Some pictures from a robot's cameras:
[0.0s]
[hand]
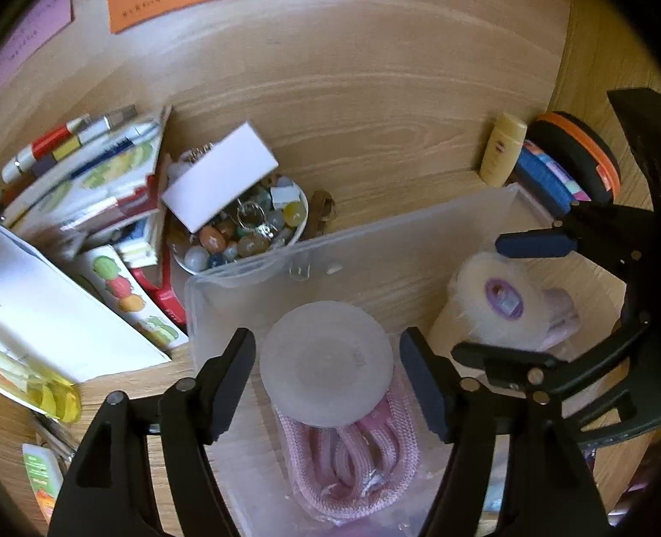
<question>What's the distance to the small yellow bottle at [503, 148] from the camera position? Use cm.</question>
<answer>about 24.8 cm</answer>
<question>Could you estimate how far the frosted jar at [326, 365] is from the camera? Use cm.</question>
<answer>about 11.9 cm</answer>
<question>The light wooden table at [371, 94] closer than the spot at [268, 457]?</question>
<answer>no</answer>
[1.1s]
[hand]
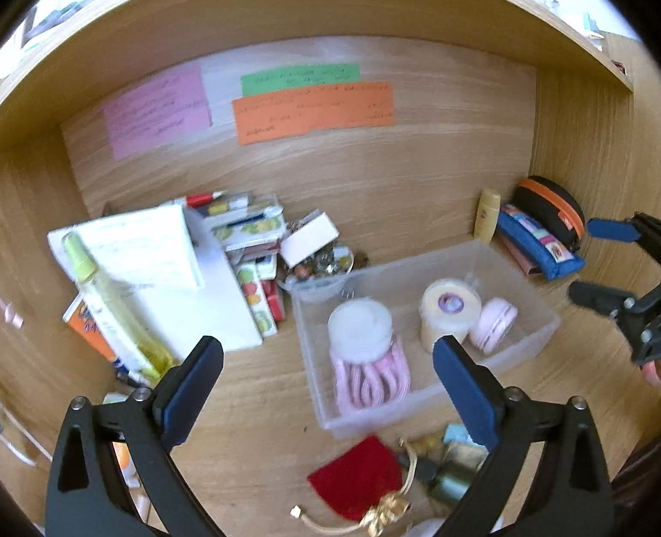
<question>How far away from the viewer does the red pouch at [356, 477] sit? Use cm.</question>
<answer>about 17.4 cm</answer>
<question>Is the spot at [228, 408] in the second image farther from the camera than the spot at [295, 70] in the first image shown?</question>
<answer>yes</answer>
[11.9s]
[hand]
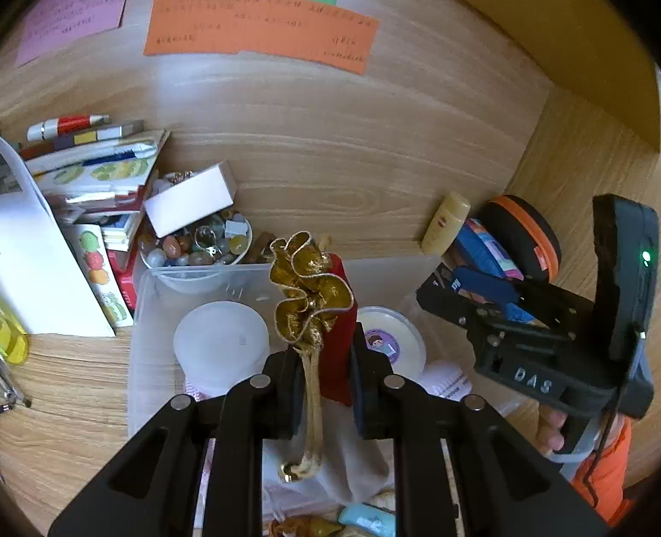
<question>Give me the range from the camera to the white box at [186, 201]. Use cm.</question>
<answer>about 17.8 cm</answer>
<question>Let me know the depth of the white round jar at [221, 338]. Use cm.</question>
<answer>about 15.3 cm</answer>
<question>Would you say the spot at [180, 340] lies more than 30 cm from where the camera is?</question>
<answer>no</answer>
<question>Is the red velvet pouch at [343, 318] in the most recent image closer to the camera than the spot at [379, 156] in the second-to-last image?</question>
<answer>yes</answer>
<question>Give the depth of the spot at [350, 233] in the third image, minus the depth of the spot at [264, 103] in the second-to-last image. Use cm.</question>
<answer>9.0 cm</answer>
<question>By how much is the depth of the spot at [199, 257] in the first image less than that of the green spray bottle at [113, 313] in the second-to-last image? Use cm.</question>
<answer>4.6 cm</answer>
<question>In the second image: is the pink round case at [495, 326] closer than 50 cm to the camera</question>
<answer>yes</answer>
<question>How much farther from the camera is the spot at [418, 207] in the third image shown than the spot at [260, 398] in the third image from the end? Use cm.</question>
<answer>19.9 cm</answer>
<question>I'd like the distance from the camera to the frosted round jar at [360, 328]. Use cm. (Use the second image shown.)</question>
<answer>about 25.1 cm</answer>
